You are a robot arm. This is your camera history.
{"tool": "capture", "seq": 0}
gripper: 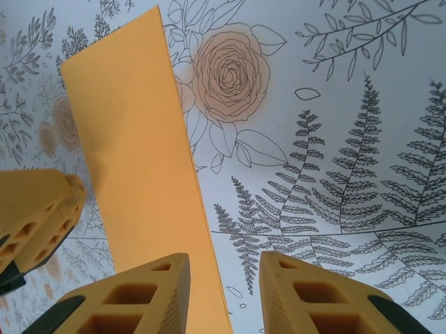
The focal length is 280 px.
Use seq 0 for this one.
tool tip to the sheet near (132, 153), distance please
Around 10 cm.

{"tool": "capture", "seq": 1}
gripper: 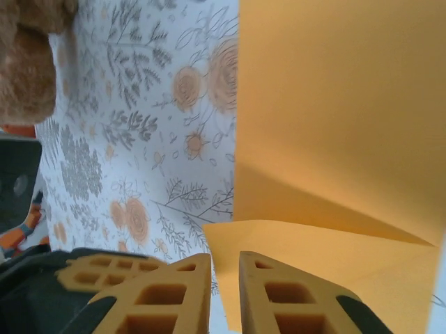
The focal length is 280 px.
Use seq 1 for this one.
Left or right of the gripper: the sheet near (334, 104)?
Right.

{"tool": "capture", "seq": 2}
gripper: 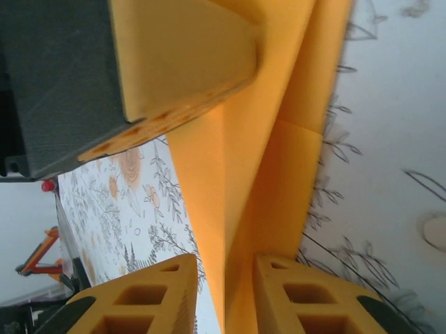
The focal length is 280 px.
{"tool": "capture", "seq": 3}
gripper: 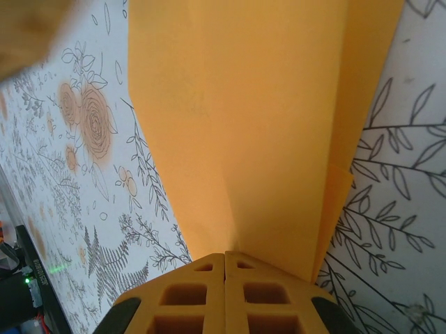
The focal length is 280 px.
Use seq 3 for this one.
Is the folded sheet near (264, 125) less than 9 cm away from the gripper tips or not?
Yes.

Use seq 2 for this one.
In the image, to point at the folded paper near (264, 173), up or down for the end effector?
Up.

